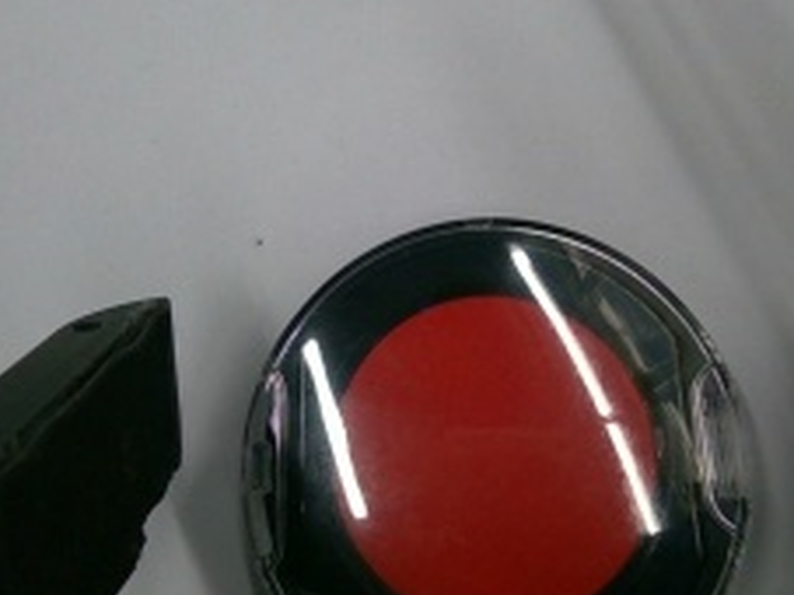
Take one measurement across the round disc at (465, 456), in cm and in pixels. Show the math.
True size ≈ 6.0 cm
Endpoints: (246, 456), (736, 456)
Size in the image = 736 - 246 = 490 px
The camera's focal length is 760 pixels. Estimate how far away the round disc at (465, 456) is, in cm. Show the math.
Depth = focal length × true size / size in the image = 760 × 6.0 / 490 = 9.3 cm
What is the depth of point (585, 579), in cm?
8.9
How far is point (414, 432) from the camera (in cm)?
9.4
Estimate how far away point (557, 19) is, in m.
0.12
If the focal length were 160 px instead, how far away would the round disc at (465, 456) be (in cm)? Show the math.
Depth = focal length × true size / size in the image = 160 × 6.0 / 490 = 2.0 cm
